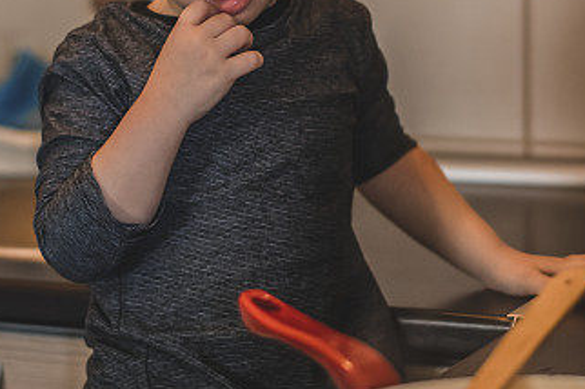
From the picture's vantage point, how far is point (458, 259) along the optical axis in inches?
51.0

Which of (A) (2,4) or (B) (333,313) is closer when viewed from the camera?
(B) (333,313)

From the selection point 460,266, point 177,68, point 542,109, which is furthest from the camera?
point 542,109

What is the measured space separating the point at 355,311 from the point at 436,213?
0.13 m

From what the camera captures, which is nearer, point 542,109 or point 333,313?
point 333,313

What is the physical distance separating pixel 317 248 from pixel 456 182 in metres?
0.57

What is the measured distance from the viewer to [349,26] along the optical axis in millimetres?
1261

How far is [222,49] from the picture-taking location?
1.06 metres

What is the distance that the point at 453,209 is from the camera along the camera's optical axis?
1295 mm

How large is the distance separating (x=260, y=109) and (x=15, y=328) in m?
0.36

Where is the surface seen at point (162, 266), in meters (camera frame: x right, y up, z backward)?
(-0.10, -0.05, -1.17)

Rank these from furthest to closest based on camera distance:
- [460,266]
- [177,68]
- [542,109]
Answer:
[542,109], [460,266], [177,68]

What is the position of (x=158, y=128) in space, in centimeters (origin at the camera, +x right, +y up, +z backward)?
(-9, 4, -106)

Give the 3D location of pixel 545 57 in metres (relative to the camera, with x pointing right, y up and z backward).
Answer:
(0.28, 0.15, -1.73)

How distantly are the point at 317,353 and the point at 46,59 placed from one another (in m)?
1.19

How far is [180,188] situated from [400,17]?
669mm

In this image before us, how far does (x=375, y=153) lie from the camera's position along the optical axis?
1.29 m

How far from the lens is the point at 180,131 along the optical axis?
1.06 meters

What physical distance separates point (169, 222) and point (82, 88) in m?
0.12

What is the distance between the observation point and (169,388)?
1.17 metres

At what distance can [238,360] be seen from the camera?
1.17 metres

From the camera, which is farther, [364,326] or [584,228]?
[584,228]

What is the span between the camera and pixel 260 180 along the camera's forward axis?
1176mm
